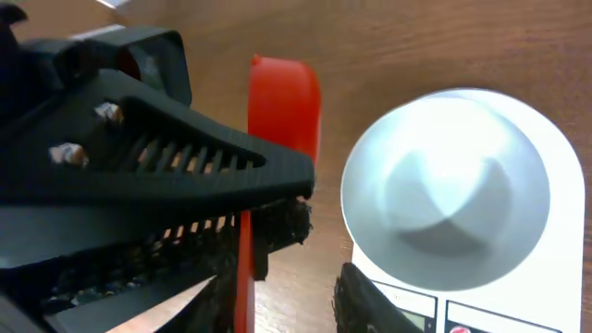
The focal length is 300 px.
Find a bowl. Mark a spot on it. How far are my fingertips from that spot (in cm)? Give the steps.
Where the fingertips would meet: at (292, 275), depth: about 9.5 cm
Bowl: at (443, 193), depth: about 21.9 cm
Forward = object depth - fingertip depth = 21.9 - 9.5 = 12.4 cm
Right of the fingertips: about 11.0 cm
Down from the fingertips: about -1.4 cm
Straight-line distance = sqrt(forward^2 + right^2 + down^2) = sqrt(12.4^2 + 11.0^2 + (-1.4)^2) = 16.6 cm
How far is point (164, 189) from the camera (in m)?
0.071
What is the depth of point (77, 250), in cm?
6.9
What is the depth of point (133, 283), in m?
0.086
